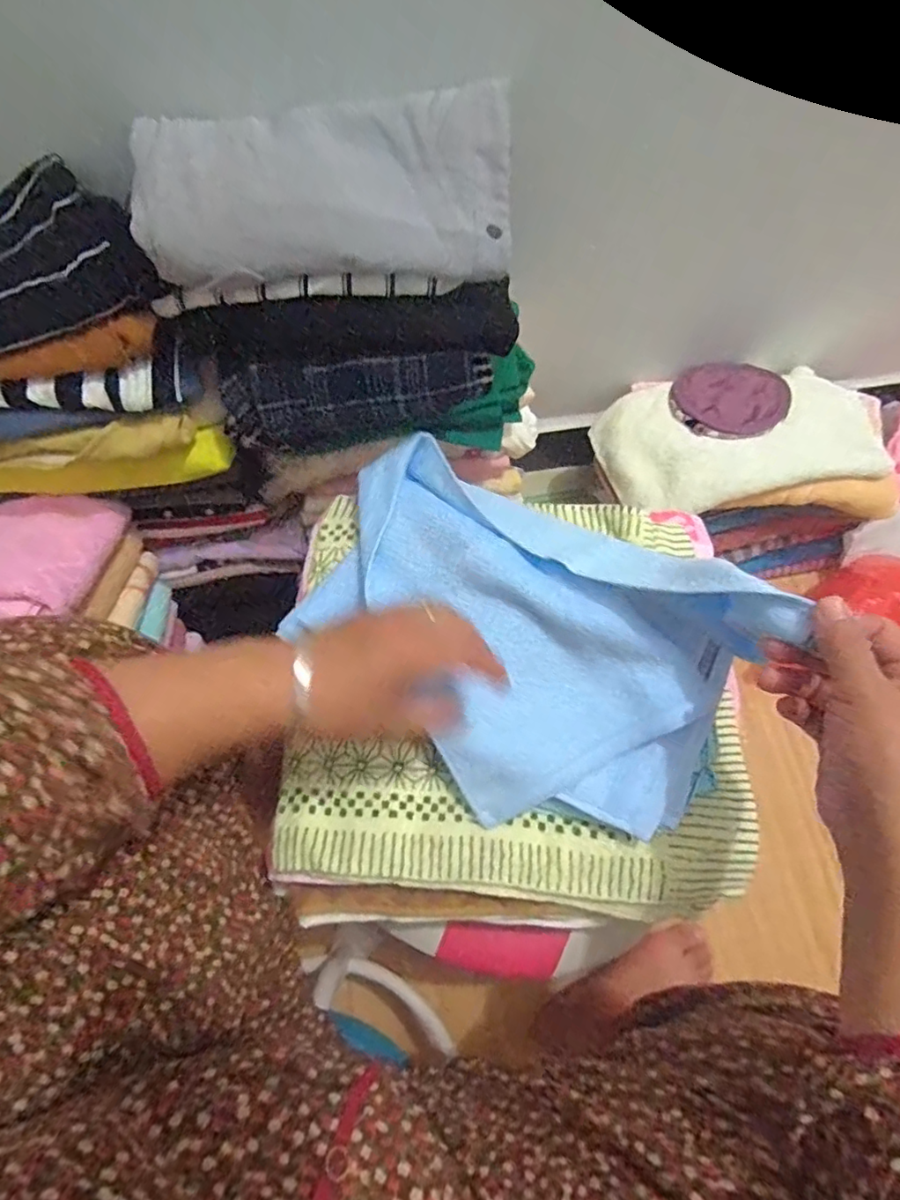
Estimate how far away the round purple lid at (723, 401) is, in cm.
72.6
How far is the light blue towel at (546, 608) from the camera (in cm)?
40.6
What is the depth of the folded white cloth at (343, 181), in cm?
41.9
